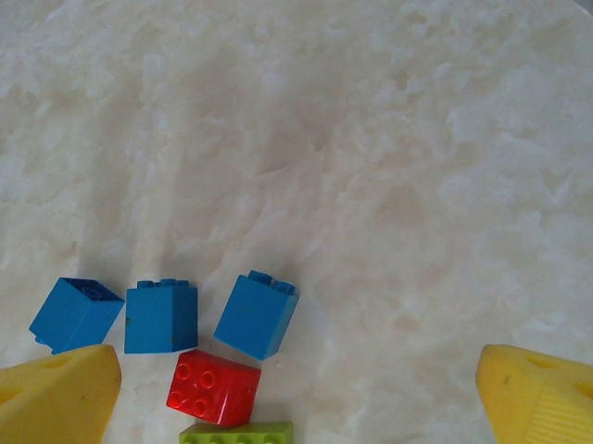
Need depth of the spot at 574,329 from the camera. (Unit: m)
I'd say 0.196 meters.

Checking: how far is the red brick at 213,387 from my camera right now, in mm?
Somewhere near 209 millimeters.

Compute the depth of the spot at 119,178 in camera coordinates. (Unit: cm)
Its depth is about 27.7 centimeters.

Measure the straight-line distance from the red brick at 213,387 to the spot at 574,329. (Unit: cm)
Around 20.3 centimeters.

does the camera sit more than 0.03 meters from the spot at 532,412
yep

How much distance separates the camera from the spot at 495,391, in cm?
I'd say 8.6 centimeters.

